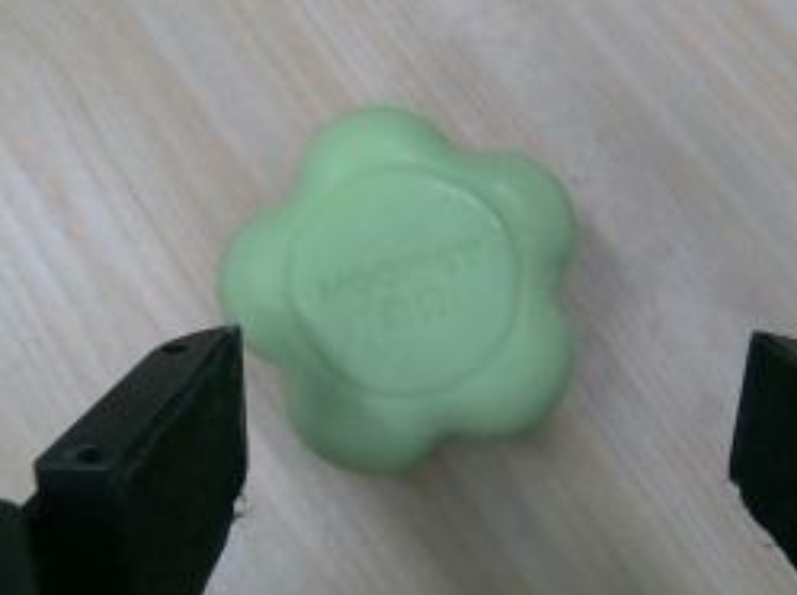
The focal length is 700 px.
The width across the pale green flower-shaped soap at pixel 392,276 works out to 5.7 cm.
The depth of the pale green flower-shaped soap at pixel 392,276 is 11.5 cm.
